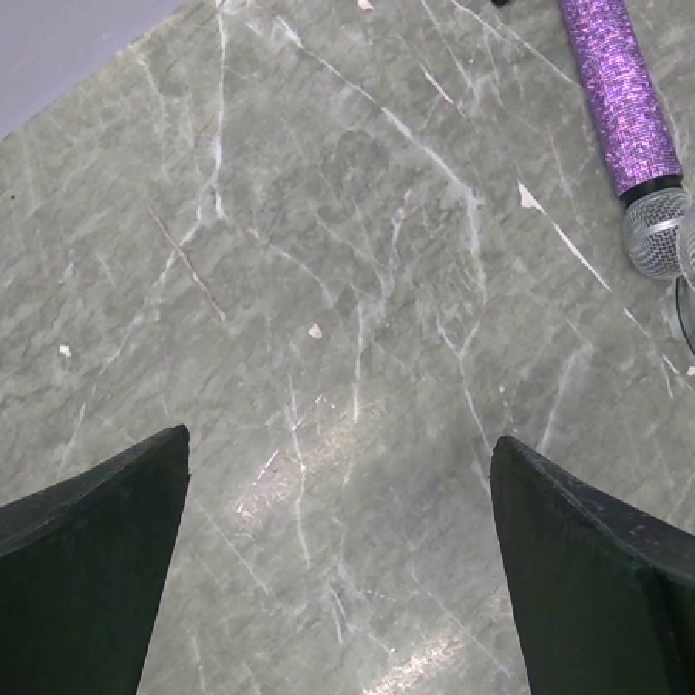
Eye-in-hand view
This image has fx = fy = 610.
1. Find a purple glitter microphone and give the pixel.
(x=620, y=101)
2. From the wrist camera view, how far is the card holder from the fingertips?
I don't see the card holder anywhere in the frame.
